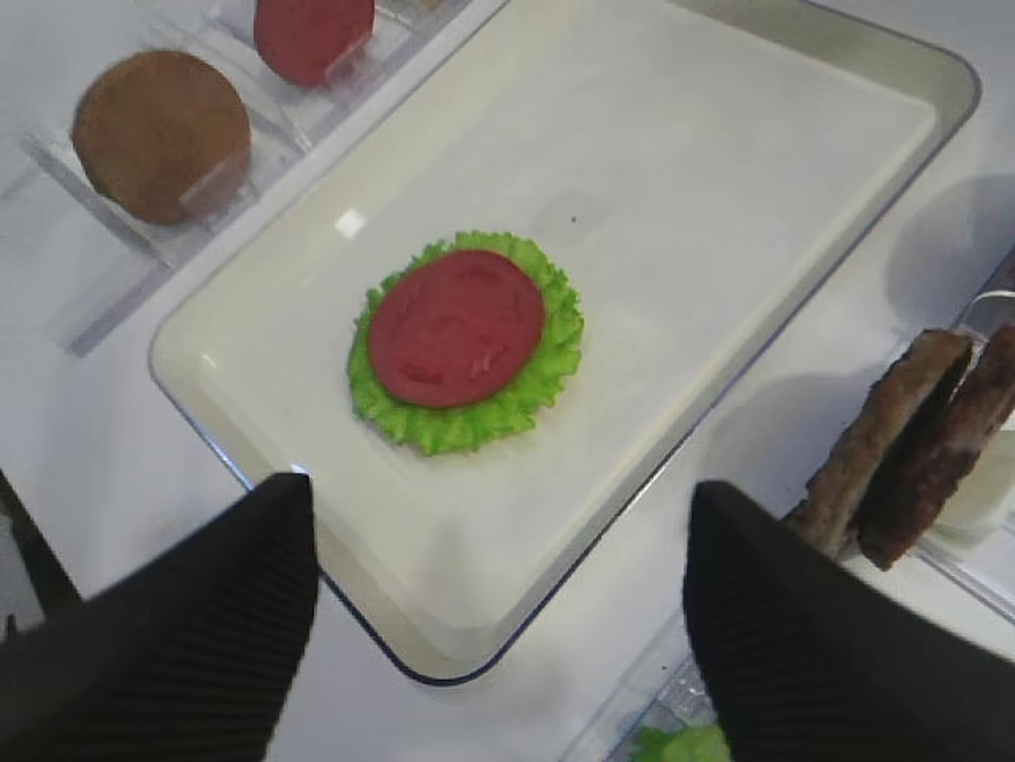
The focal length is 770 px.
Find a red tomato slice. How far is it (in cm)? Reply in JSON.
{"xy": [455, 329], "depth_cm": 35.2}
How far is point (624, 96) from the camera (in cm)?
42.8
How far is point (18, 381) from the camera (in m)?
0.452
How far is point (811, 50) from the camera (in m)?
0.405
